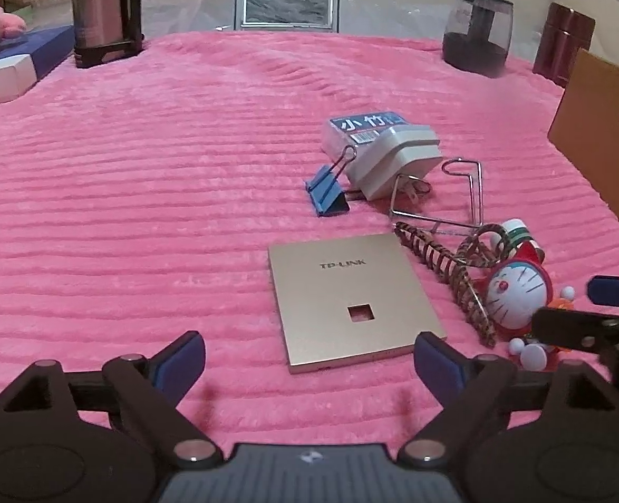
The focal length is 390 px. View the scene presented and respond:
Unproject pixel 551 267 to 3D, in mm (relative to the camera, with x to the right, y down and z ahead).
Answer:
(181, 13, 256)

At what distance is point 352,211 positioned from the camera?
29.0cm

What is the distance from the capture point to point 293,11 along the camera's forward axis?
692mm

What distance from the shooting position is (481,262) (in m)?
0.23

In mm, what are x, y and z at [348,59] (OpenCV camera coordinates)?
(58, -289, 541)

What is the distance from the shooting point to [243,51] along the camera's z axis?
1.680 feet

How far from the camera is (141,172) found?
0.31 meters

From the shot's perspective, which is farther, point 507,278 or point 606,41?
point 606,41

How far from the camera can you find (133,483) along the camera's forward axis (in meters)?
0.05

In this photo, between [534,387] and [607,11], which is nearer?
[534,387]

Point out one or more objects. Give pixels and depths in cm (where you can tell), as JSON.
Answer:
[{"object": "dark red tin", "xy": [564, 45], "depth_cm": 60.3}, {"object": "Doraemon toy", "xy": [517, 300], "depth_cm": 19.8}, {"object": "glass pot", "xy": [476, 33]}, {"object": "blue binder clip", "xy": [327, 194], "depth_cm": 28.8}, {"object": "white charger", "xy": [394, 160], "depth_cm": 26.3}, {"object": "gold TP-LINK panel", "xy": [351, 300], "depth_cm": 21.5}]

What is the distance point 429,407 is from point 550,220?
217mm

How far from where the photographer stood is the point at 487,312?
8.33 inches

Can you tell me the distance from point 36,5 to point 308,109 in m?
2.10

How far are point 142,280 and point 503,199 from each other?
0.29 metres

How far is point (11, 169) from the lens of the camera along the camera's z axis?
305 mm

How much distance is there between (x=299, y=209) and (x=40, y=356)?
20.1 cm

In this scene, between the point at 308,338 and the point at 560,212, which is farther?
the point at 560,212
